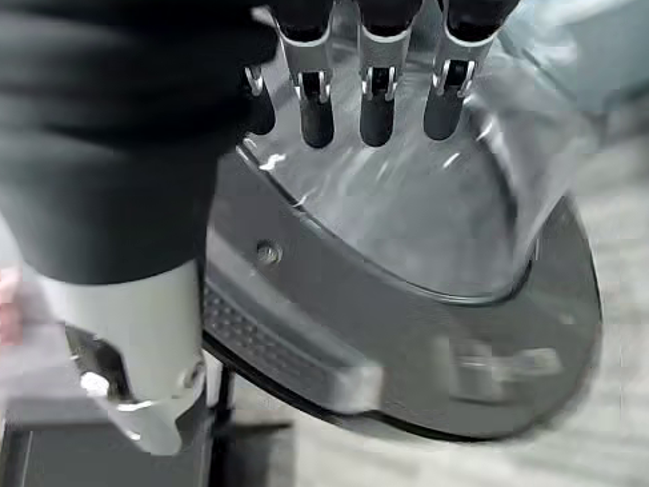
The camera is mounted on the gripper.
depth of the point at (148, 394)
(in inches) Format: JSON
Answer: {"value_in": 3.0}
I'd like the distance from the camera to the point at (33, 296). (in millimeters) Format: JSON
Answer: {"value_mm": 1360}
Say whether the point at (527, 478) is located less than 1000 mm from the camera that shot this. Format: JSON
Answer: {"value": true}
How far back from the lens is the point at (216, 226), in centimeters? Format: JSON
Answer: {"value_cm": 16.8}
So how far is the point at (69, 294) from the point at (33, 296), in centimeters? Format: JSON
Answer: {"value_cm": 157.1}
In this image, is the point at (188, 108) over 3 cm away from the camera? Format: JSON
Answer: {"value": true}
